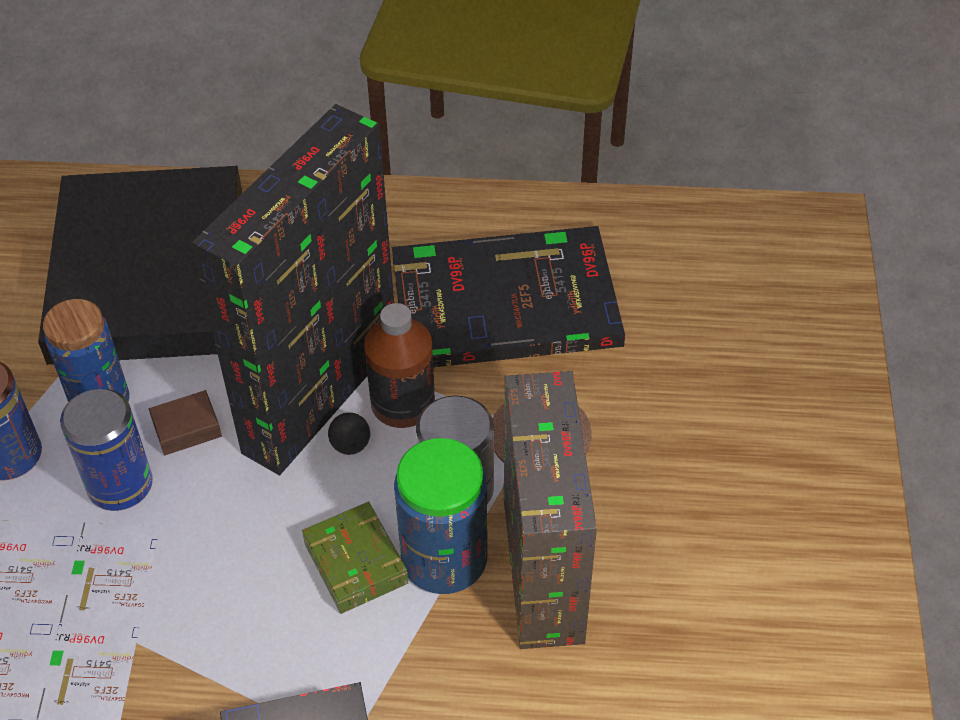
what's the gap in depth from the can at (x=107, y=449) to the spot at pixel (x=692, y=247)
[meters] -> 0.29 meters
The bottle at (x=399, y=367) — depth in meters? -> 1.46 meters
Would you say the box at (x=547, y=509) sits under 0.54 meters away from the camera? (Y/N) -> N
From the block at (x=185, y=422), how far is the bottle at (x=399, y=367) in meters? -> 0.23 meters
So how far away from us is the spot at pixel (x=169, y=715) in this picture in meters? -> 1.35 meters
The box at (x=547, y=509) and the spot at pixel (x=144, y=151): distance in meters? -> 2.04 meters
